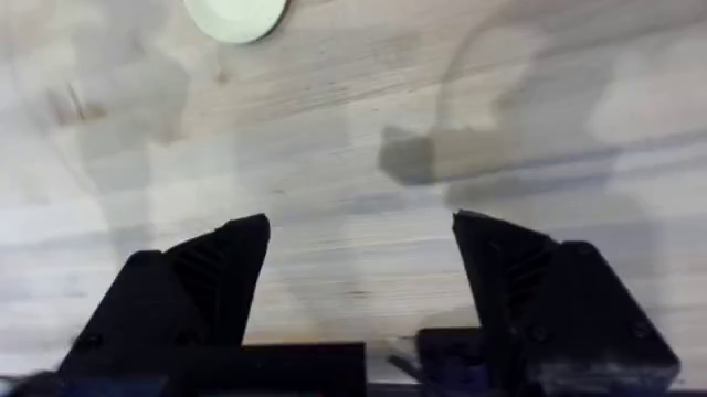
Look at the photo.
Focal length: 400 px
Find the distance between the cream plate at (234, 17) and the camera. (Unit: centimeters) Answer: 38.8 centimetres
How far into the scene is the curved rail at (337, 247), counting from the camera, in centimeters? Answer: I can't spot any curved rail.
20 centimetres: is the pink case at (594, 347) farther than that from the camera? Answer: The camera can't see the pink case from here.
